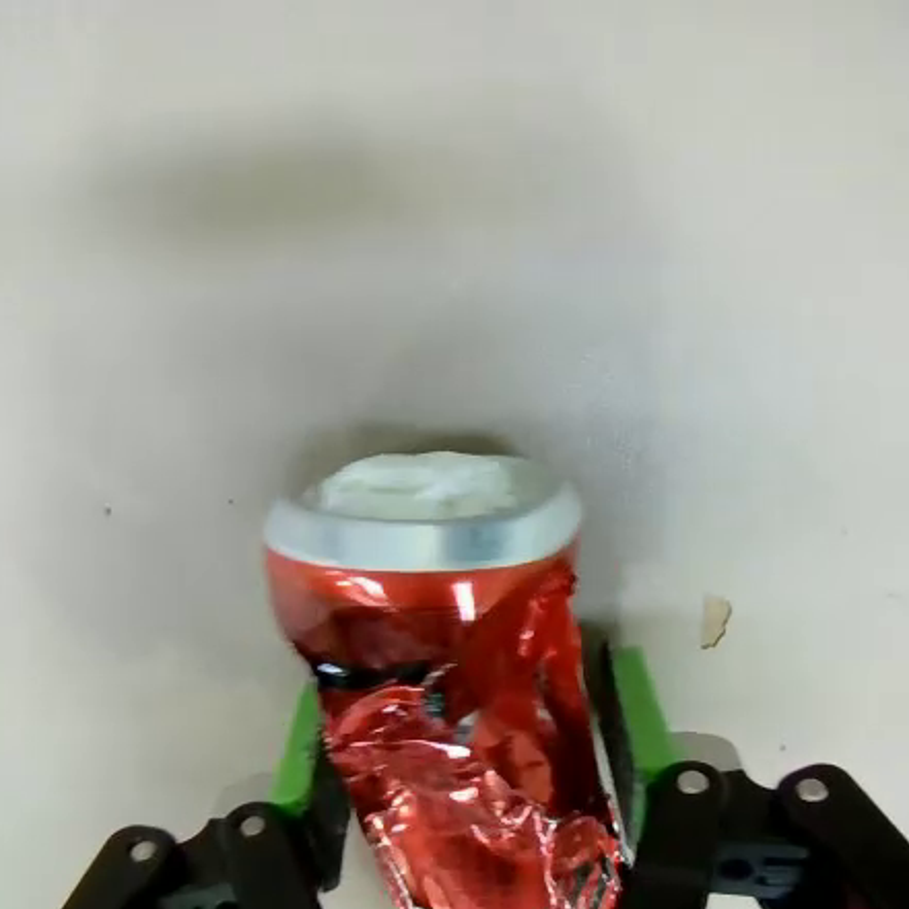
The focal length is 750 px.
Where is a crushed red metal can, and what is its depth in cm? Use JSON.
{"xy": [442, 650], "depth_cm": 11.5}
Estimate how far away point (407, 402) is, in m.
0.141
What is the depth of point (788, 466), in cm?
15.0
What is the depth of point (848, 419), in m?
0.148
